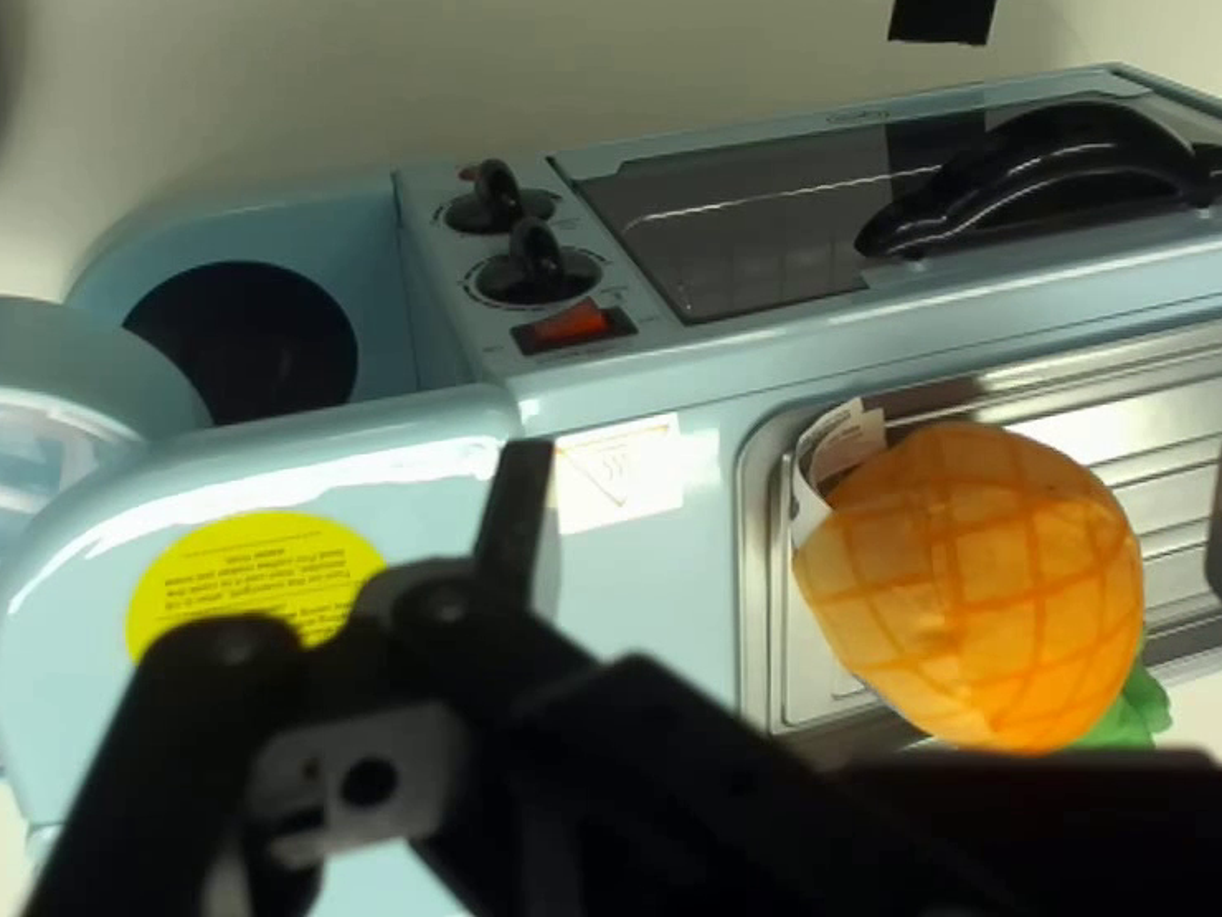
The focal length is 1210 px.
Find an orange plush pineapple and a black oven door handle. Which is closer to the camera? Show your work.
Orange plush pineapple: pixel (980, 587), depth ≈ 30.3 cm
Black oven door handle: pixel (1054, 164), depth ≈ 36.7 cm
Comparison: 30.3 < 36.7
Closer: orange plush pineapple
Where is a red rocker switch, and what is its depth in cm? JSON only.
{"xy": [573, 324], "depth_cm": 32.9}
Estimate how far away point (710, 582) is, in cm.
34.4
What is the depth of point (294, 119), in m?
0.47
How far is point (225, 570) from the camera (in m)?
0.29
